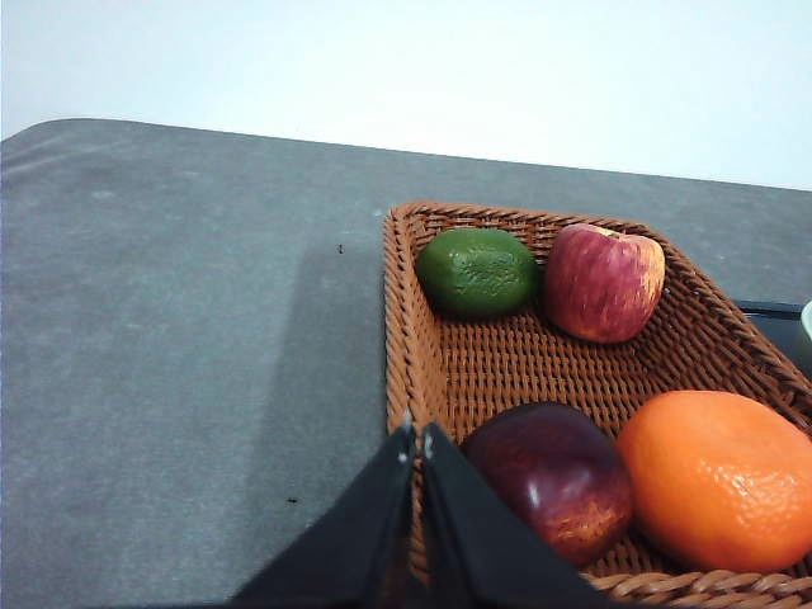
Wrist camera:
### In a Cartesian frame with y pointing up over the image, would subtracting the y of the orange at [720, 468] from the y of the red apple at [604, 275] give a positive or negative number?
positive

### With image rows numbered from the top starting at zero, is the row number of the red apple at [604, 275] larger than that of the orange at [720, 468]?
no

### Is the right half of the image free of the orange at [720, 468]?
no

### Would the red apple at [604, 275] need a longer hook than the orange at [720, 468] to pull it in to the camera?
yes

